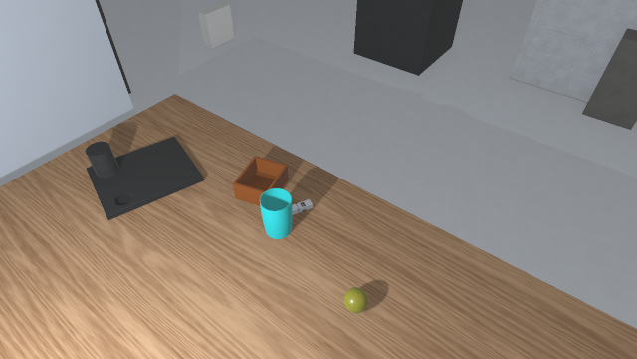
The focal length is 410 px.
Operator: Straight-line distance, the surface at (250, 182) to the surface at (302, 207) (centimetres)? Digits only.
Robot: 13.7
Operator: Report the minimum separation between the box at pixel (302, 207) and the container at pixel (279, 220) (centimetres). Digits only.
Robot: 0.8
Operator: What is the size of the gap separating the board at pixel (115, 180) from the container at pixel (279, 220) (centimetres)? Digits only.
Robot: 18.8
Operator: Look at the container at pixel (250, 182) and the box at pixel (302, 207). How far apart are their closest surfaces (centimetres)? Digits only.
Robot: 3.3
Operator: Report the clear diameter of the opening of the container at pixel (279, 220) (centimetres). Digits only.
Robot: 5.5
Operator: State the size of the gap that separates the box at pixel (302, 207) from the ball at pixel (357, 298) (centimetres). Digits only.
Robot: 20.6
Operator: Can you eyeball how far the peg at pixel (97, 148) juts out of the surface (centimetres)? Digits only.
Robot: 6.2
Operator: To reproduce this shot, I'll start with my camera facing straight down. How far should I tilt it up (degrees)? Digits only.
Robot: 46
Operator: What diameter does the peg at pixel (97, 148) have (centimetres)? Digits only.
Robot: 4.7
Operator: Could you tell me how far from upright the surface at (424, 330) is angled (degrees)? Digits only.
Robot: 90
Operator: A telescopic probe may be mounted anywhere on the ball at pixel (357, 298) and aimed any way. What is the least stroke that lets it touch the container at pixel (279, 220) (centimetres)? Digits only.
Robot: 16.5
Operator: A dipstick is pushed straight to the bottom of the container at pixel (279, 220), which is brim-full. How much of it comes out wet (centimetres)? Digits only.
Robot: 7.3
